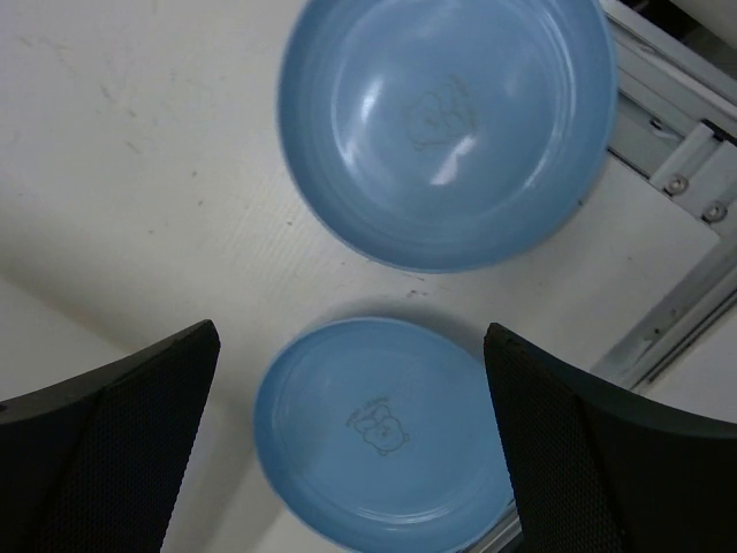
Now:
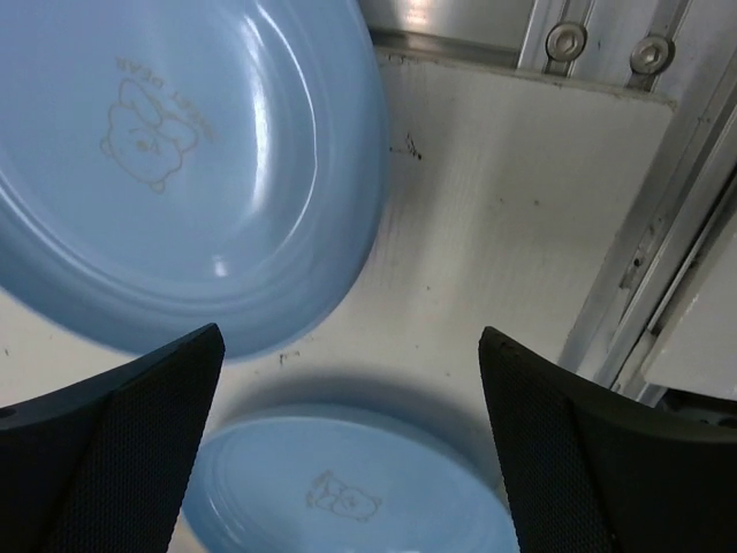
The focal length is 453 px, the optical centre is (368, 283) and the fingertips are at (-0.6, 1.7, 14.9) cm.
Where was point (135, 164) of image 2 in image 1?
[415, 128]
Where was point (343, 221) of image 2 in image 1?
[529, 217]
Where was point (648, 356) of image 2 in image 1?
[644, 391]
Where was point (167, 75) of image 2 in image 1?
[472, 94]
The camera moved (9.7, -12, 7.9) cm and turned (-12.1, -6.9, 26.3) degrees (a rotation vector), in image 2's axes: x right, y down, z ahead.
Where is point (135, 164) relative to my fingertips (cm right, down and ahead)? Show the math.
Match in image 1: (415, 128)
Lens distortion: small
With the camera's turn undone = (415, 128) rotated by (12.1, 6.9, -26.3) degrees = (371, -7)
Disparity in x = 371 − 135 = 236 px
Pixels from centre = 371 − 368 = 3 px
Depth = (focal length × move right − pixels from centre × move ahead) ÷ disparity = (453 × 9.7 − 3 × 7.9) ÷ 236 = (4394.1 − 23.7) ÷ 236 = 4370.4 ÷ 236 = 18.5 cm
Right of the camera ≈ -9.7 cm
Down from the camera ≈ -4.9 cm
Offset = (right, down, depth) − fingertips = (-9.7, -4.9, 18.5) − (-0.6, 1.7, 14.9) = (-9.1, -6.6, 3.6) cm
Between the fingers? no
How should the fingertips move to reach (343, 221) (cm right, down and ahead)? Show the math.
Match in image 1: (529, 217)
Lens distortion: small
With the camera's turn undone = (529, 217) rotated by (12.1, 6.9, -26.3) degrees = (530, 24)
Disparity in y = 24 − 221 = -197 px
Pixels from centre = 24 − 283 = -259 px
Depth = (focal length × move down − pixels from centre × move ahead) ÷ disparity = (453 × (-12) − (-259) × 7.9) ÷ (-197) = (-5436 − (-2046.1)) ÷ (-197) = -3389.9 ÷ (-197) = 17.2 cm
Right of the camera = (x − centre x) × depth ÷ focal length = (343 − 368) × 17.2 ÷ 453 = -0.9 cm
Down from the camera = (y − centre y) × depth ÷ focal length = (221 − 283) × 17.2 ÷ 453 = -2.4 cm
Offset = (right, down, depth) − fingertips = (-0.9, -2.4, 17.2) − (-0.6, 1.7, 14.9) = (-0.3, -4.1, 2.3) cm
Between the fingers? no
